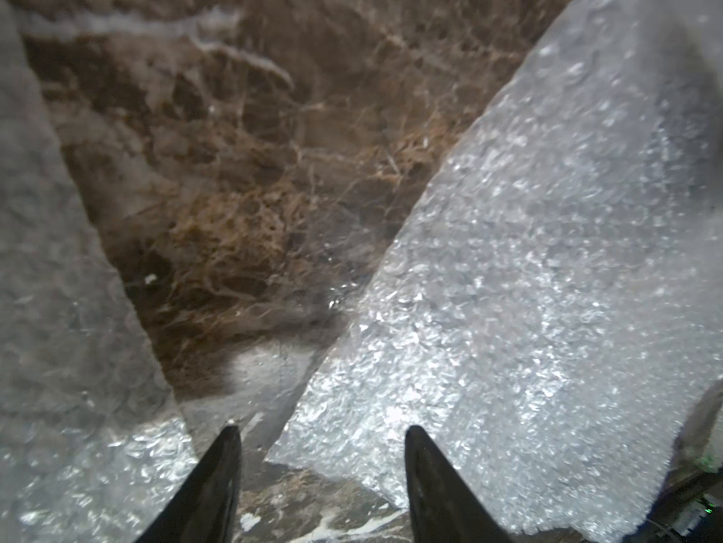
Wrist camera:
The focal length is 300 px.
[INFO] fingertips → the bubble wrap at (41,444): 86mm.
